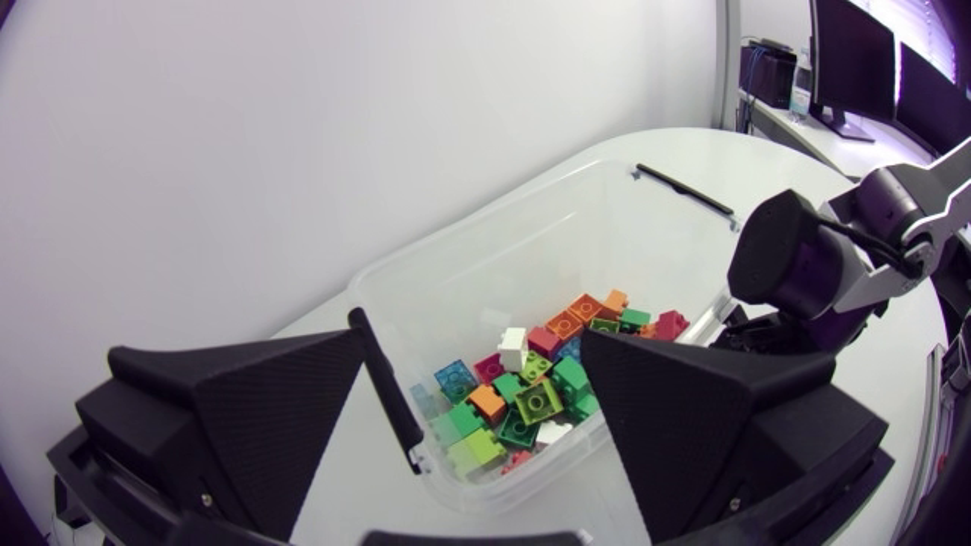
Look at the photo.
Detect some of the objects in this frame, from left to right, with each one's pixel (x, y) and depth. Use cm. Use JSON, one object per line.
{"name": "clear plastic bin", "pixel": [448, 296], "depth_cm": 28.5}
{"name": "blue toy brick", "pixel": [455, 381], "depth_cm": 31.1}
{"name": "orange toy brick", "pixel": [486, 399], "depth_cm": 29.9}
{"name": "red toy brick", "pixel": [490, 367], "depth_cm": 33.6}
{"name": "lime green toy brick", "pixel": [507, 385], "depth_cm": 30.6}
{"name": "green toy brick", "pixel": [515, 431], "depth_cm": 27.7}
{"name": "lime green toy brick", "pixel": [536, 366], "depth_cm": 33.0}
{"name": "lime green toy brick", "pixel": [539, 402], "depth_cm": 28.0}
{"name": "red toy brick", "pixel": [542, 342], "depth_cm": 33.9}
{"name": "orange toy brick", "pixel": [565, 325], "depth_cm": 36.4}
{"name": "lime green toy brick", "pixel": [569, 376], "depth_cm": 26.9}
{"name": "lime green toy brick", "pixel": [580, 410], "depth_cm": 26.5}
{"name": "orange toy brick", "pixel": [586, 308], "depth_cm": 37.4}
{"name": "orange toy brick", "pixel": [612, 307], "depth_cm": 35.3}
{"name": "green toy brick", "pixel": [631, 320], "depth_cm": 33.2}
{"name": "red toy brick", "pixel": [671, 325], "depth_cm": 27.3}

